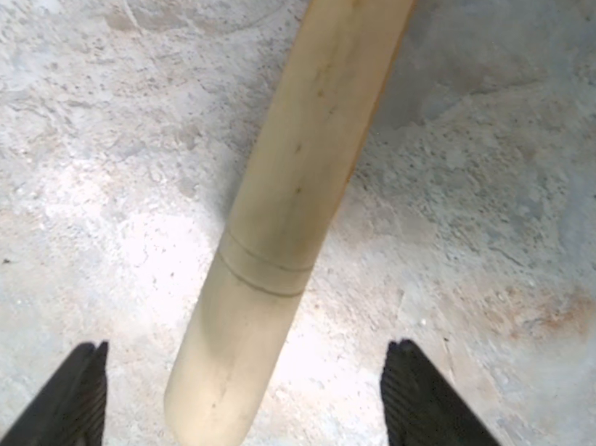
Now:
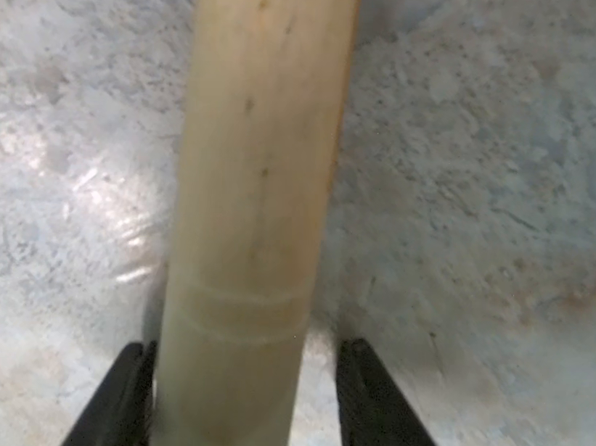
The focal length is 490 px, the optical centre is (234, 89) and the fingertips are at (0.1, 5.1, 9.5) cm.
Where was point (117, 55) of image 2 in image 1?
[235, 121]
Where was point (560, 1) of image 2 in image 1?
[536, 107]
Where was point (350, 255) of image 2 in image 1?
[387, 273]
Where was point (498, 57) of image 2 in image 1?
[493, 141]
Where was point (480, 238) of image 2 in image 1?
[482, 268]
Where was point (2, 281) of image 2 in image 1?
[138, 271]
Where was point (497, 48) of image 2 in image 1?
[493, 135]
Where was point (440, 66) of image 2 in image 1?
[453, 144]
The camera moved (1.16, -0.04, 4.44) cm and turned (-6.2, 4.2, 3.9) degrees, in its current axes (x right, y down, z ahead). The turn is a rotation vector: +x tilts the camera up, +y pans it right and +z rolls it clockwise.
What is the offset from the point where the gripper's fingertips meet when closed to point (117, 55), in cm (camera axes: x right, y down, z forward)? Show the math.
In image 1: (235, 121)
Lens distortion: small
Without the rotation = (235, 121) rotated by (6.2, -4.2, -3.9) degrees = (199, 69)
Shift in x = 199 − 117 = 82 px
Pixels from centre = 199 − 234 = -35 px
Depth = (focal length × move right − pixels from centre × move ahead) / shift = (490 × 1.16 − (-35) × 4.44) / 82 = (568.4 − (-155.4)) / 82 = 723.8 / 82 = 8.8 cm
Right of the camera = (x − centre x) × depth / focal length = (117 − 234) × 8.8 / 490 = -2.1 cm
Down from the camera = (y − centre y) × depth / focal length = (55 − 89) × 8.8 / 490 = -0.6 cm
Offset = (right, down, depth) − fingertips = (-2.1, -0.6, 8.8) − (0.1, 5.1, 9.5) = (-2.2, -5.7, -0.7) cm
Would the fingertips close on that exact spot? no
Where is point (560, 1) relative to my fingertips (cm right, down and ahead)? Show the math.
In image 1: (536, 107)
Lens distortion: small
Without the rotation = (536, 107) rotated by (6.2, -4.2, -3.9) degrees = (488, 36)
Shift in x = 488 − 560 = -72 px
Pixels from centre = 488 − 234 = 254 px
Depth = (focal length × move right − pixels from centre × move ahead) / shift = (490 × 1.16 − 254 × 4.44) / (-72) = (568.4 − 1127.76) / (-72) = -559.36 / (-72) = 7.8 cm
Right of the camera = (x − centre x) × depth / focal length = (560 − 234) × 7.8 / 490 = 5.2 cm
Down from the camera = (y − centre y) × depth / focal length = (1 − 89) × 7.8 / 490 = -1.4 cm
Offset = (right, down, depth) − fingertips = (5.2, -1.4, 7.8) − (0.1, 5.1, 9.5) = (5.1, -6.5, -1.7) cm
Would the fingertips close on that exact spot? no
